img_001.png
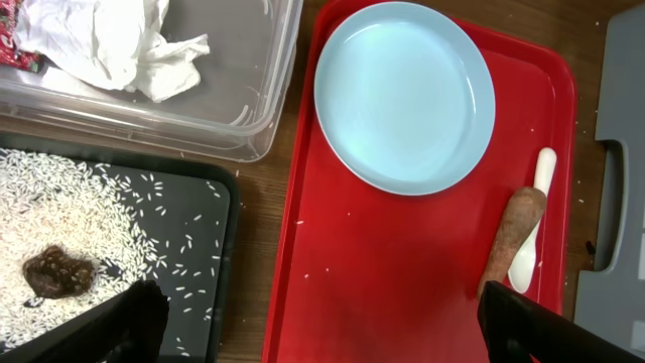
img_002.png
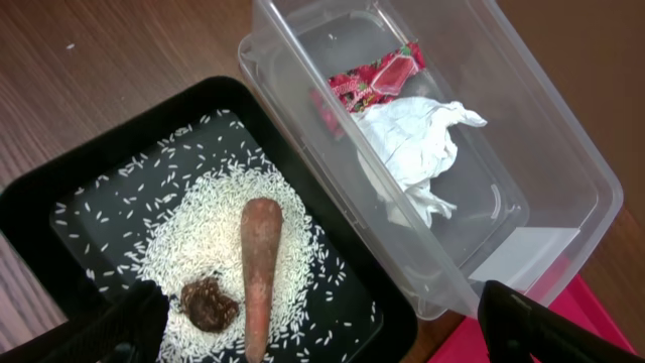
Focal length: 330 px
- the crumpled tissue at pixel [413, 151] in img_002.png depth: 0.313 m.
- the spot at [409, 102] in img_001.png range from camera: 0.325 m.
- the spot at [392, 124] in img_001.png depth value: 0.319 m.
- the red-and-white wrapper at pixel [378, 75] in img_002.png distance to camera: 0.332 m.
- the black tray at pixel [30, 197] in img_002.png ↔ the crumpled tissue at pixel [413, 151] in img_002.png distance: 0.306 m.
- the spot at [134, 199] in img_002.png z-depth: 0.258 m.
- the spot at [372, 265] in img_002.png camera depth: 0.274 m.
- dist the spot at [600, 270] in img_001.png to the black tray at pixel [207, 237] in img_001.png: 0.410 m.
